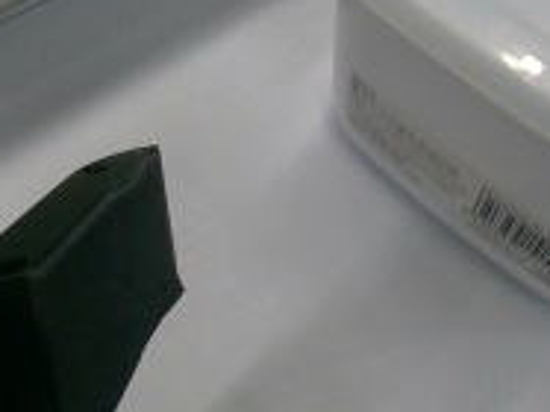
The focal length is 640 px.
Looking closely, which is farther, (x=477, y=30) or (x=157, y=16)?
(x=157, y=16)

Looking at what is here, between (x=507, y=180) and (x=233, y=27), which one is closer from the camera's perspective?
(x=507, y=180)

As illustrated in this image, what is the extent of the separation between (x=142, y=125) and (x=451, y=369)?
0.346 ft

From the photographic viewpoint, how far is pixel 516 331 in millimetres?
148

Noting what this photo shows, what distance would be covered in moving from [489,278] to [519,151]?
4.1cm

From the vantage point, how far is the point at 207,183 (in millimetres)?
172

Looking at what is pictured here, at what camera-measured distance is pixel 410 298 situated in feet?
0.503

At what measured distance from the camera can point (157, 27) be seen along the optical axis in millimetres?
205

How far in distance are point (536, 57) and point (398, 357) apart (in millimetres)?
73

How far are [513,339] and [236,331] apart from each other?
66 millimetres

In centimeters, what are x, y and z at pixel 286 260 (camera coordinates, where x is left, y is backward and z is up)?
(-0.3, -16.0, -1.3)

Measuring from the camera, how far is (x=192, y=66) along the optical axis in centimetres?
19.6

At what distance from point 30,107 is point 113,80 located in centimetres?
2.3

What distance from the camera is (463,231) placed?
16.0 cm

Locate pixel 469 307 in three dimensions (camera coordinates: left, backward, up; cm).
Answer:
(-4.8, -15.2, -2.5)

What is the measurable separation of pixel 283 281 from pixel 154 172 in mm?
63

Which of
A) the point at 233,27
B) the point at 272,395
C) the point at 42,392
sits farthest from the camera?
the point at 233,27

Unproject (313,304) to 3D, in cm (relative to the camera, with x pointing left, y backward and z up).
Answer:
(-1.0, -15.3, -2.3)

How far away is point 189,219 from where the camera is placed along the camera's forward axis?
0.167 metres

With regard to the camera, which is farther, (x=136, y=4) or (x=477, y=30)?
(x=136, y=4)

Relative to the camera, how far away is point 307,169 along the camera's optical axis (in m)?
0.175

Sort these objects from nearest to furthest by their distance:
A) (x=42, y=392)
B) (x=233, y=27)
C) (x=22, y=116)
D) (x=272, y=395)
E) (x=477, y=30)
(x=42, y=392) → (x=477, y=30) → (x=272, y=395) → (x=22, y=116) → (x=233, y=27)

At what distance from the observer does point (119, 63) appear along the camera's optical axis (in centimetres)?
19.6
